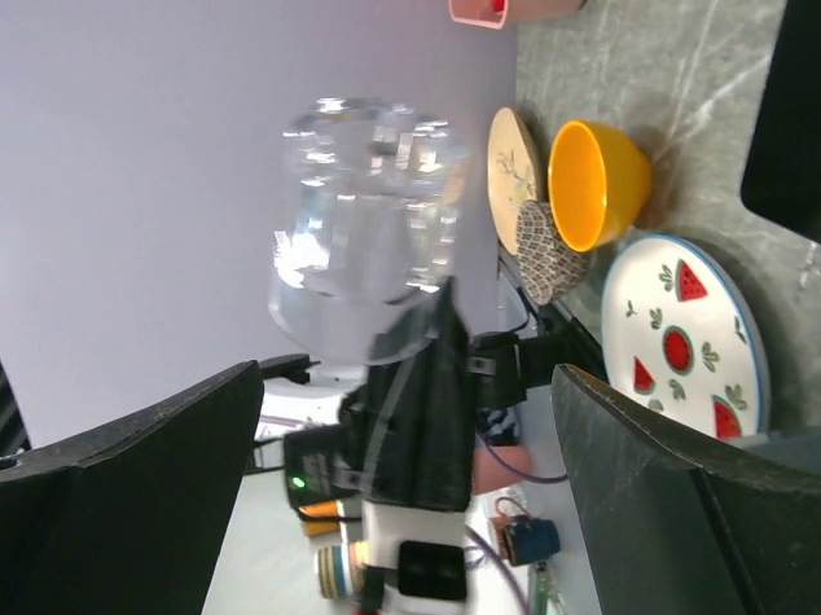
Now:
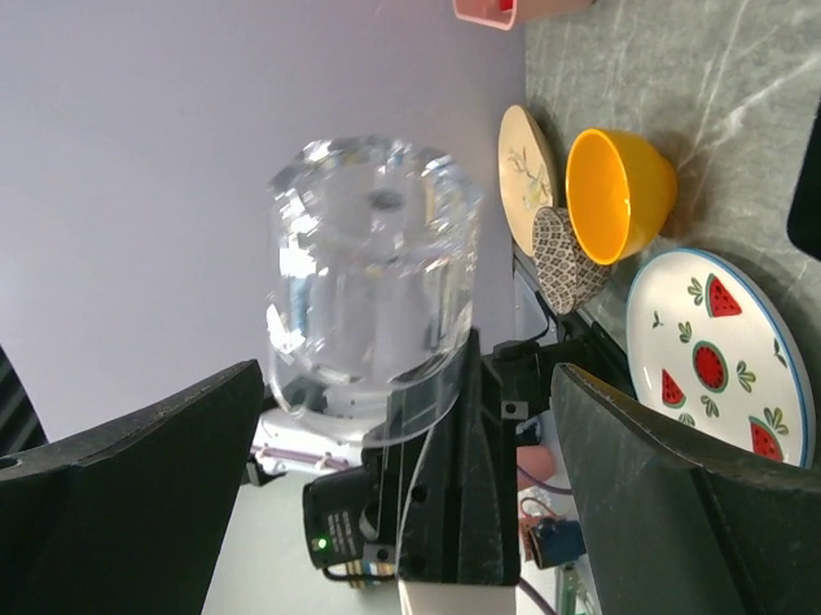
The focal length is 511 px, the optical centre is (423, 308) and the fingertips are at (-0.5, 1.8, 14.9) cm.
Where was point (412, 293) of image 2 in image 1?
[401, 224]
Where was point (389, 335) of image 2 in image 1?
[379, 259]
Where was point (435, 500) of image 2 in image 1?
[405, 430]
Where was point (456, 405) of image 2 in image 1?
[431, 345]
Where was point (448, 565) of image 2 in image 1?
[412, 487]
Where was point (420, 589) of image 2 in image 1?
[385, 511]
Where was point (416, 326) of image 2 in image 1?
[402, 255]
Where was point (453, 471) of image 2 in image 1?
[422, 405]
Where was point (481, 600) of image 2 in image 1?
[437, 523]
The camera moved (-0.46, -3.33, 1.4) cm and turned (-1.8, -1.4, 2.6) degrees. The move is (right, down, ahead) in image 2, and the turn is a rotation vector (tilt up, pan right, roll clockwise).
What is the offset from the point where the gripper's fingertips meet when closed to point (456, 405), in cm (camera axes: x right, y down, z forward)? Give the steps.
Match in image 1: (431, 345)
Lens distortion: small
Corrected for the turn = (431, 345) rotated by (1.8, 1.4, -2.6) degrees = (445, 328)
Parallax in y = 328 − 405 = -77 px
Pixels from centre = 328 − 308 = 20 px
Depth = (focal length × move down − pixels from centre × move ahead) / parallax = (511 × (-3.33) − 20 × 1.4) / (-77) = (-1701.63 − 28) / (-77) = -1729.63 / (-77) = 22.5 cm
Right of the camera = (x − centre x) × depth / focal length = (456 − 423) × 22.5 / 511 = 1.5 cm
Down from the camera = (y − centre y) × depth / focal length = (405 − 308) × 22.5 / 511 = 4.3 cm
Offset = (right, down, depth) − fingertips = (1.5, 4.3, 22.5) − (-0.5, 1.8, 14.9) = (2.0, 2.5, 7.6) cm
Between the fingers? no
